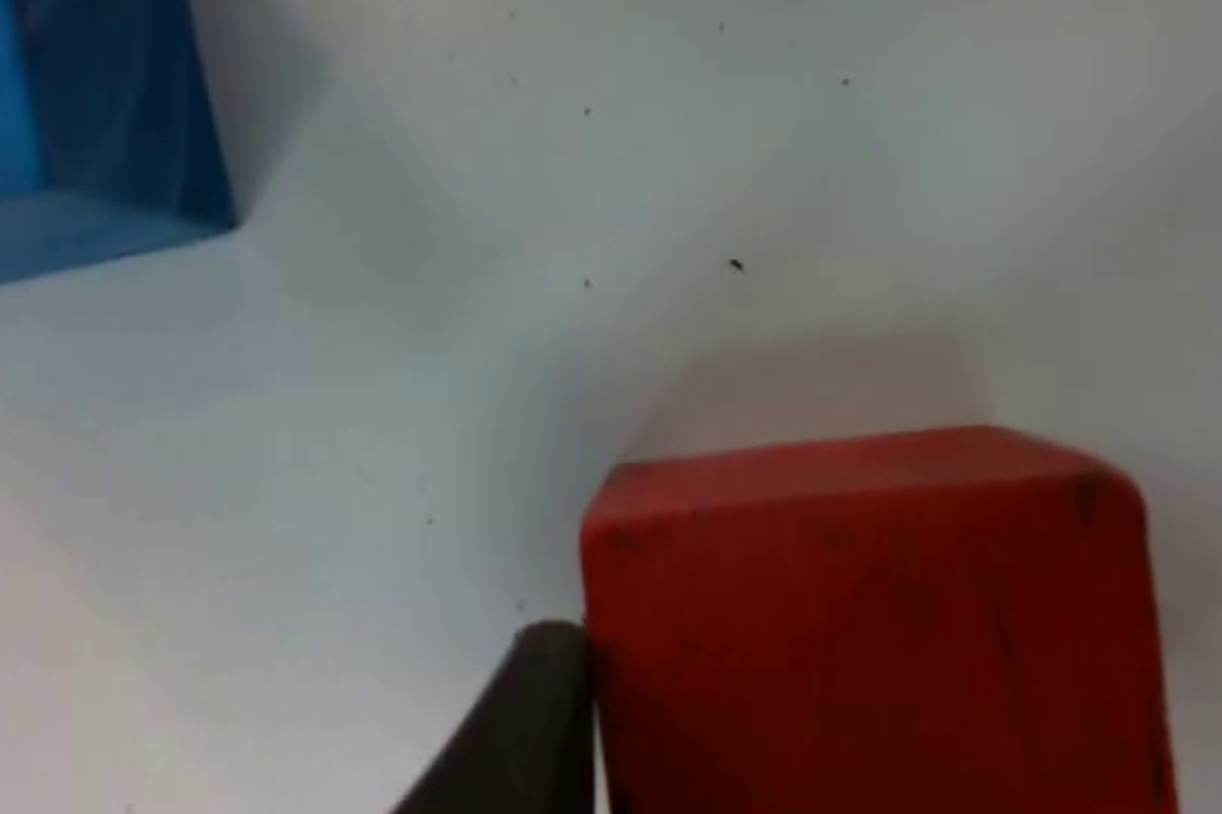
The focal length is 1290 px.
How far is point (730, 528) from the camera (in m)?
0.115
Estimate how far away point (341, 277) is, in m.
0.163
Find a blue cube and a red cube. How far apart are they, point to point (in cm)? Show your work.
Blue cube: at (66, 54), depth ≈ 12.6 cm
Red cube: at (874, 634), depth ≈ 11.4 cm
Offset across the image ≈ 9.3 cm
Depth offset = 12.6 - 11.4 = 1.2 cm
Straight-line distance = sqrt(offset across the image^2 + depth offset^2) = sqrt(9.3^2 + 1.2^2) = 9.4 cm
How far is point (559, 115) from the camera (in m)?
0.162
